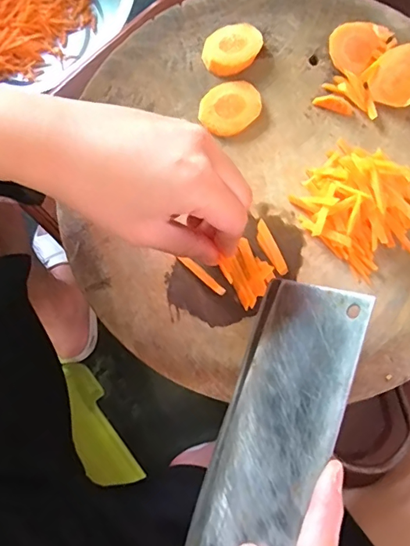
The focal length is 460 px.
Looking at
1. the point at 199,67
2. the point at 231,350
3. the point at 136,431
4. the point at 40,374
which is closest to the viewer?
the point at 231,350

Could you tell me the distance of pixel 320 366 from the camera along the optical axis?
0.846 ft

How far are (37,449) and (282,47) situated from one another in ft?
1.361

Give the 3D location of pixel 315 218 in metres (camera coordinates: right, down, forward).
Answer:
(0.082, -0.041, 0.337)

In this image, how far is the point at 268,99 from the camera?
1.204 ft

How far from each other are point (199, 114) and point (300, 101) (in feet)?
0.271

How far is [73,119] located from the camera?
0.245 m

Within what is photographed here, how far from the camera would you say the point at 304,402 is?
0.848ft

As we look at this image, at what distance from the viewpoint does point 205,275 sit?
1.103 ft

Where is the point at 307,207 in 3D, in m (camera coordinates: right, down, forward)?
(0.077, -0.049, 0.342)

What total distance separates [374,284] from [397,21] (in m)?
0.225

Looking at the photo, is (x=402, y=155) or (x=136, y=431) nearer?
(x=402, y=155)

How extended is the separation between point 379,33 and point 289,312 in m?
0.253

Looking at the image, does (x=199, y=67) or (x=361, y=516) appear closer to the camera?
(x=361, y=516)

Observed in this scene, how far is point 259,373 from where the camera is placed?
290mm

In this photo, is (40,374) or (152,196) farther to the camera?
(40,374)

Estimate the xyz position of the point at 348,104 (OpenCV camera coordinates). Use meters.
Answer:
(0.114, -0.134, 0.363)

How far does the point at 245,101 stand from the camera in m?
0.362

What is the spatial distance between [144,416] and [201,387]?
496 mm

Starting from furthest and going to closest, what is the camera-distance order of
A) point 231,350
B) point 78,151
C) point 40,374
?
point 40,374 → point 231,350 → point 78,151

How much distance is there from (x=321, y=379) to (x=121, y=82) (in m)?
0.279

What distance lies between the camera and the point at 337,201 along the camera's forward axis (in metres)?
0.326

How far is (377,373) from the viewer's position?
12.61 inches
